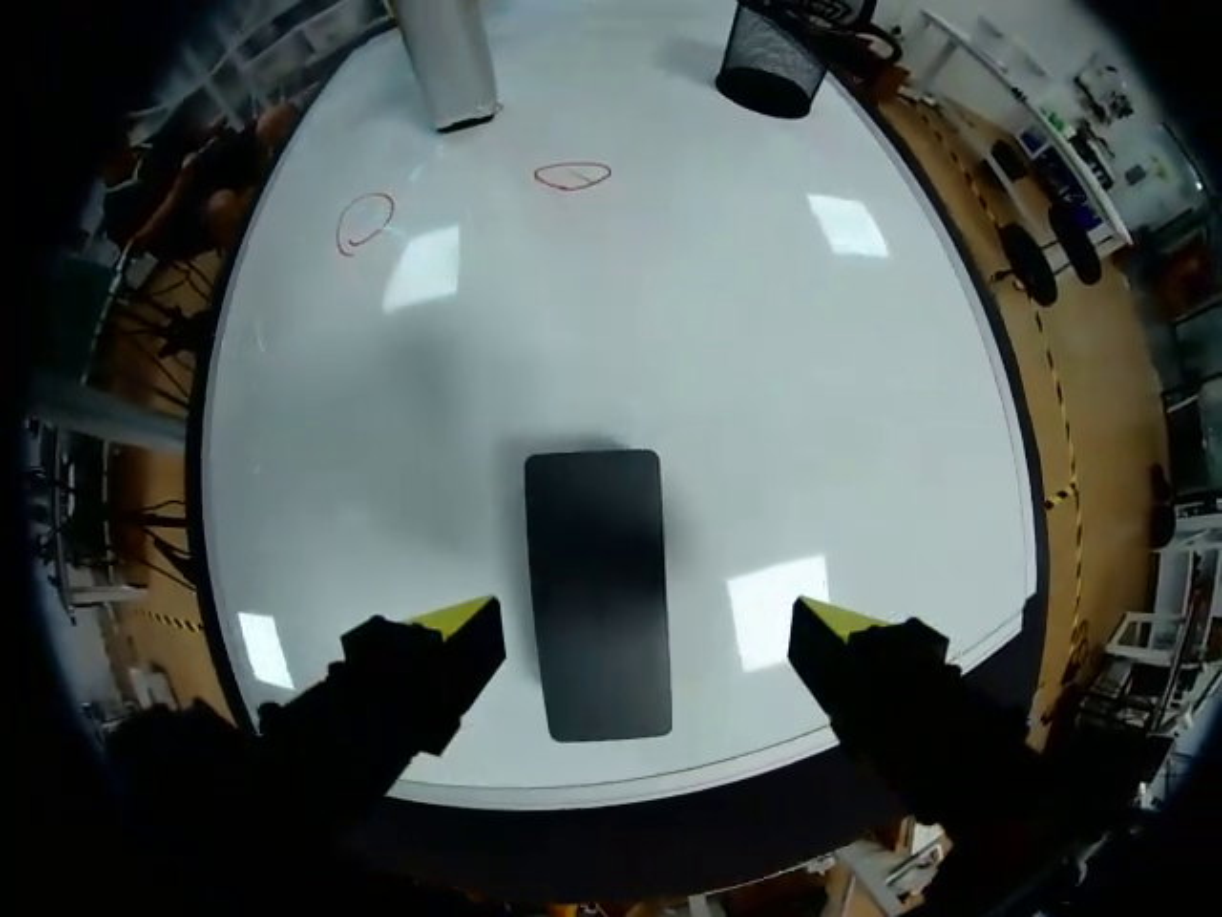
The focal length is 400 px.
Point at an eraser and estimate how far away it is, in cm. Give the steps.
Location: (598, 589)
Edges: (531, 599), (665, 592)
Size in the image = √((665 - 531)² + (599 - 592)²) = 134 px
Actual size ≈ 4.7 cm
Distance = focal length × actual size / size in the image = 400 × 4.7 / 134 = 14.0 cm
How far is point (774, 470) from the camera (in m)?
0.178
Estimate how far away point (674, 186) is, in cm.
19.7
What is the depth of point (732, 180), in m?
0.200
